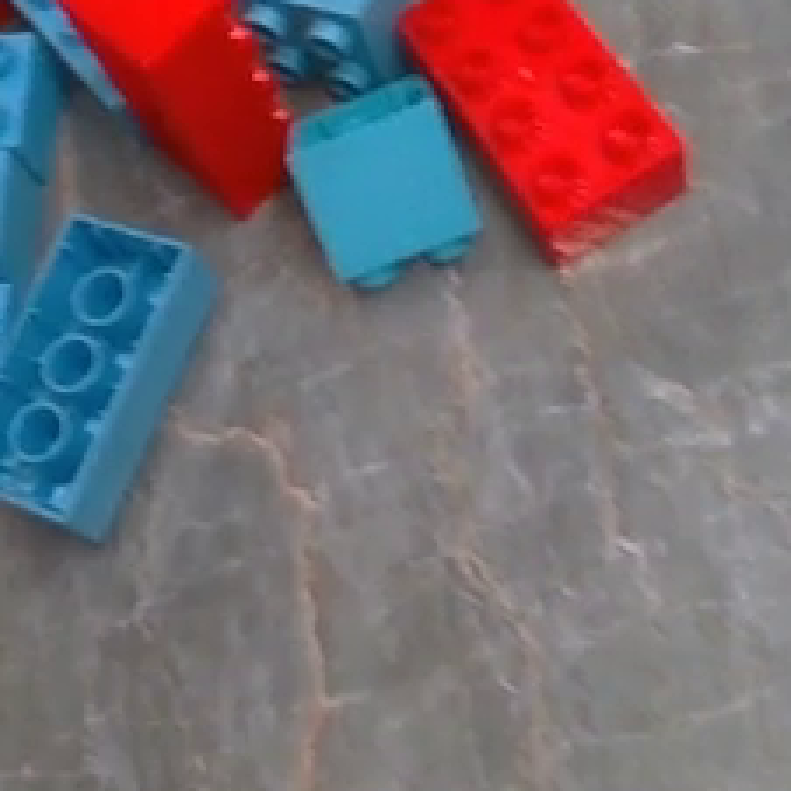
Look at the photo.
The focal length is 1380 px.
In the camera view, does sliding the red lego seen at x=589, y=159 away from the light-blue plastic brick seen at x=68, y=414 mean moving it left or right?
right

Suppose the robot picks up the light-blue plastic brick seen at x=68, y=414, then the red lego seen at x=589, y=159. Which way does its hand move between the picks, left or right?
right

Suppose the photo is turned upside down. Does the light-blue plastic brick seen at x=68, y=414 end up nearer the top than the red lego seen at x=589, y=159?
yes

